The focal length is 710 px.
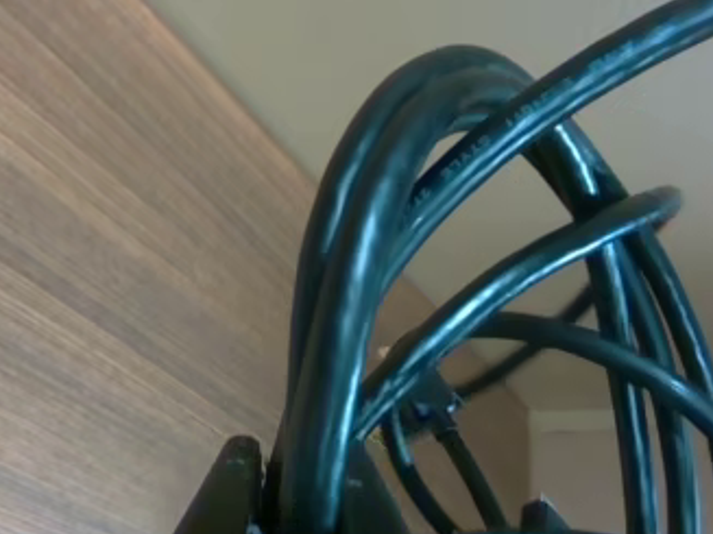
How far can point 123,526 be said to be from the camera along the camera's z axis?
394 mm

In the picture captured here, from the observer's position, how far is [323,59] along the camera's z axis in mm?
520

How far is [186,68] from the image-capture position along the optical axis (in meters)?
0.511

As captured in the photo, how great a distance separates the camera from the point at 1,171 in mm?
366

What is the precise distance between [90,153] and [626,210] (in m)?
0.370

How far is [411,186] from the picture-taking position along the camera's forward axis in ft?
0.278

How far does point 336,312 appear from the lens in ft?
0.261

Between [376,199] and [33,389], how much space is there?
336mm

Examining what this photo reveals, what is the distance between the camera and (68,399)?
0.379m

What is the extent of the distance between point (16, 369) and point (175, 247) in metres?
0.143

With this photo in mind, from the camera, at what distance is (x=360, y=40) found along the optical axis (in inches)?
19.69

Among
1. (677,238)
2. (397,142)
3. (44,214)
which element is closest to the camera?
(397,142)

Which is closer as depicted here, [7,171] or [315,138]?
[7,171]

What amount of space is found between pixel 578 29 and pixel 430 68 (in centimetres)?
42.4

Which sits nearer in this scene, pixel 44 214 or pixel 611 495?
pixel 44 214

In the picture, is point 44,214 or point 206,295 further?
point 206,295

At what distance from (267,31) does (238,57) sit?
37 mm

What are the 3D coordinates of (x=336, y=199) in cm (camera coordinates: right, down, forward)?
(-0.3, -0.8, 8.5)

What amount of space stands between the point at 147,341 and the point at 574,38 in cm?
34.4

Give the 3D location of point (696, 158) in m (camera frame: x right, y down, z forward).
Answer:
(0.258, -0.084, 0.557)

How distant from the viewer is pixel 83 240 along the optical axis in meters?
0.406

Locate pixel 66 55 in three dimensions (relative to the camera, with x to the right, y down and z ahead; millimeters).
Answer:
(-180, -131, 418)

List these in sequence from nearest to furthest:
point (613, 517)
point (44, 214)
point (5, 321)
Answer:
1. point (5, 321)
2. point (44, 214)
3. point (613, 517)
